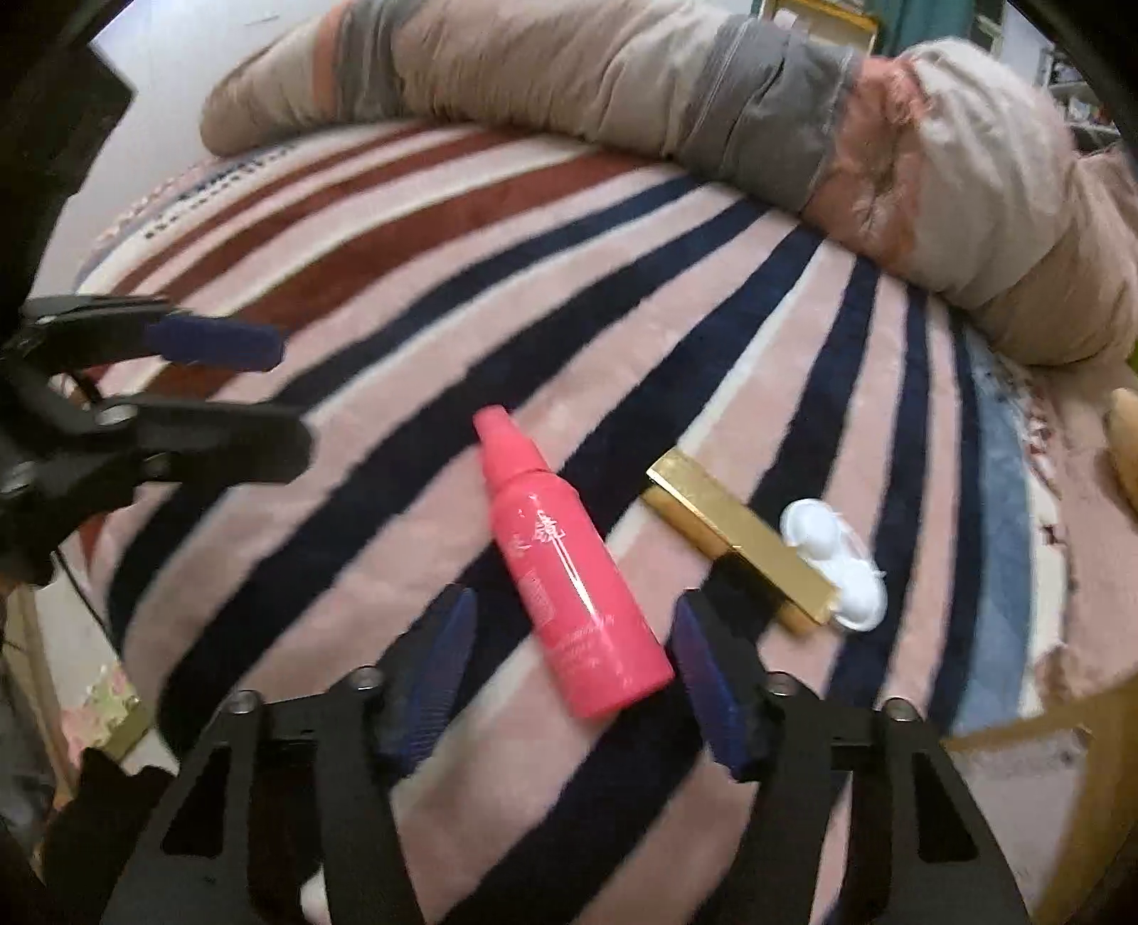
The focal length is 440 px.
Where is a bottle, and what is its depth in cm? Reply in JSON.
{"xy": [606, 657], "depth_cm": 11.5}
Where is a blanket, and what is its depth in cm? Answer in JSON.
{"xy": [436, 271], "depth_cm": 24.1}
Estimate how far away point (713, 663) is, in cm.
8.6
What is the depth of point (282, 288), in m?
0.225
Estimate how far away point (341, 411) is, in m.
0.181
